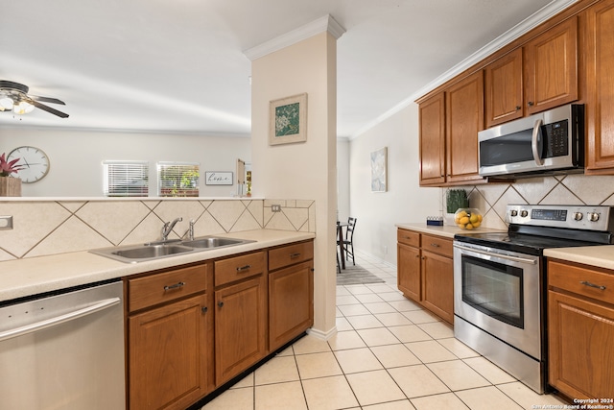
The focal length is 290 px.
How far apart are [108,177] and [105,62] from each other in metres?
3.59

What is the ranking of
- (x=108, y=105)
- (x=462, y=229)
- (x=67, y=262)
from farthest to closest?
(x=108, y=105) → (x=462, y=229) → (x=67, y=262)

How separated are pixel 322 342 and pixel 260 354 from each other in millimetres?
627

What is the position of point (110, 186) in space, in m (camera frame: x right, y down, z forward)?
(-4.09, -0.38, 6.14)

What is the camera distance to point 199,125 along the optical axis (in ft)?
19.6

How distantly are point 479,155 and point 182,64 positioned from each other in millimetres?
3192

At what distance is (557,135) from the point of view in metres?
1.91

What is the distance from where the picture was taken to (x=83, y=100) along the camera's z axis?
444cm

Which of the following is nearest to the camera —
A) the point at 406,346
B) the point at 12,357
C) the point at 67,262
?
the point at 12,357

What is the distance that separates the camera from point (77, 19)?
2428 millimetres

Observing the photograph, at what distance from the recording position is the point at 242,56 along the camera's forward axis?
10.1 feet

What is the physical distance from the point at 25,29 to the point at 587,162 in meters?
4.42

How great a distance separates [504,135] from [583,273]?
1.20m

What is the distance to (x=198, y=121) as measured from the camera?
5688mm

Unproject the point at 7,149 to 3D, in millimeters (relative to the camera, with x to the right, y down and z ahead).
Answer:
(-5718, -1061, 5617)

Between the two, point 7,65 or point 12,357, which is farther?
point 7,65

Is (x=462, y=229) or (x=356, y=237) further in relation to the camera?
(x=356, y=237)

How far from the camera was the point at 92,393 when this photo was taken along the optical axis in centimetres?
117

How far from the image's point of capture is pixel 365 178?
600 centimetres

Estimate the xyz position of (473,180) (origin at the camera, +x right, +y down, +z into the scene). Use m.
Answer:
(1.53, -0.22, 2.70)

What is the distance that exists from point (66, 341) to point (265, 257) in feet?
3.62

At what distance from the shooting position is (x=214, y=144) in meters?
6.63

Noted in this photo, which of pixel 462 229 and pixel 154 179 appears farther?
pixel 154 179
